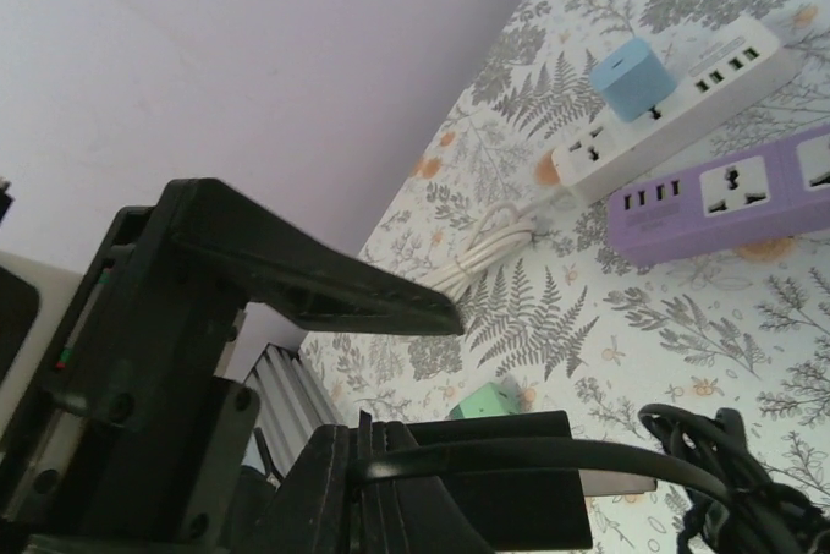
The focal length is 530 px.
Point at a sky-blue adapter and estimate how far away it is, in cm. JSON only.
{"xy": [632, 71], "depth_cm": 36.2}
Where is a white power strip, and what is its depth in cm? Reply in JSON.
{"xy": [679, 96], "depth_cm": 37.1}
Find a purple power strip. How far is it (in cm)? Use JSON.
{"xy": [763, 193], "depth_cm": 30.2}
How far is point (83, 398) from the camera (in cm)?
12.4
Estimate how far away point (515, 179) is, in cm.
50.8
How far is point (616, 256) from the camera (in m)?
0.392
